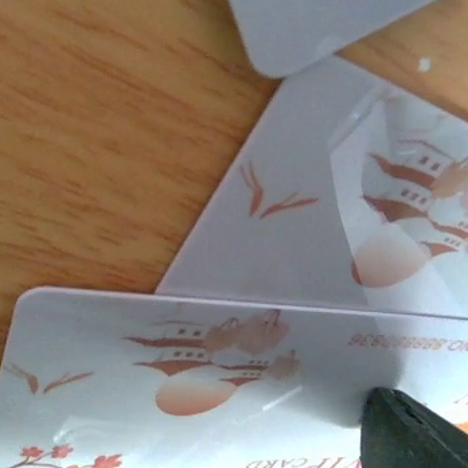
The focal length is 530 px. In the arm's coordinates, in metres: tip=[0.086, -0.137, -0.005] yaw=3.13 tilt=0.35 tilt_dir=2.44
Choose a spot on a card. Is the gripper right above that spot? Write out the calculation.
Card: pixel (136, 400)
Spot straight below the gripper: (172, 417)
Gap right in the image ≈ -0.007 m
Gap up in the image ≈ 0.019 m
Image right, in the arm's axes = (cos(yaw), sin(yaw)) = (cos(3.13), sin(3.13)) = (-1.000, 0.012)
Image up, in the arm's axes = (-sin(yaw), cos(yaw)) = (-0.012, -1.000)
Move = gap right × image right + gap up × image up = -0.007 × (-1.000, 0.012) + 0.019 × (-0.012, -1.000) = (0.007, -0.019) m
Goal = tip + move = (0.086, -0.137) + (0.007, -0.019) = (0.093, -0.156) m
Distance to move = √(0.007² + (-0.019)²) = 0.02025 m
Lined up (within 0.02 m)? 0.02025 ≥ 0.02, so no
